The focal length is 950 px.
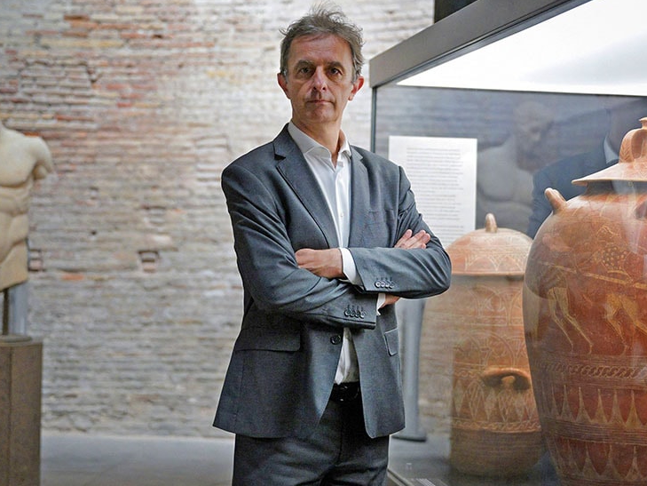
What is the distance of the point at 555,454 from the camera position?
2.57 meters

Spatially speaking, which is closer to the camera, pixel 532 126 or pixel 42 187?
pixel 532 126

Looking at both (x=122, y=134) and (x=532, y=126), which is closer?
(x=532, y=126)

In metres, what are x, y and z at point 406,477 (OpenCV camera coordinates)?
(0.32, 0.89, 3.63)

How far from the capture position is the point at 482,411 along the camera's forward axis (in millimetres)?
3168

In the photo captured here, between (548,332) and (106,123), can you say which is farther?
(106,123)

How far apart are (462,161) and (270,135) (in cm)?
354

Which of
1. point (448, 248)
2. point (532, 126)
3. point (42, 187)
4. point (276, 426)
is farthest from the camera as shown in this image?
point (42, 187)

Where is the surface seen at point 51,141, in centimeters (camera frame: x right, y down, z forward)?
(-191, -71, 666)

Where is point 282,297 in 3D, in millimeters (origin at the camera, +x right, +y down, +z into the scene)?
(-92, 122, 2147)

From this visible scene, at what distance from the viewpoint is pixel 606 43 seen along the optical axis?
7.75 ft

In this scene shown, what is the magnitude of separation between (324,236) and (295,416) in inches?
17.0

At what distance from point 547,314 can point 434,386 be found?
106 cm

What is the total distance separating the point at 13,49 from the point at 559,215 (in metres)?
5.21

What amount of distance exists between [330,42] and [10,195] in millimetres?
3127

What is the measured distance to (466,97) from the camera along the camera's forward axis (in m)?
3.20

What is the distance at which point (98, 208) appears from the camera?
262 inches

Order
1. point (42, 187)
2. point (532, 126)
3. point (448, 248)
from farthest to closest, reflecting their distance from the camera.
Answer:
point (42, 187), point (448, 248), point (532, 126)

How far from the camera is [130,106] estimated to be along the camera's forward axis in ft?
21.9

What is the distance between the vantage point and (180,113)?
21.9 feet

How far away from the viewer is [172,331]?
667 cm

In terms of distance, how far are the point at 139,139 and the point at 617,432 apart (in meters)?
4.93

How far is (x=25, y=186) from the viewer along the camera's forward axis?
500cm
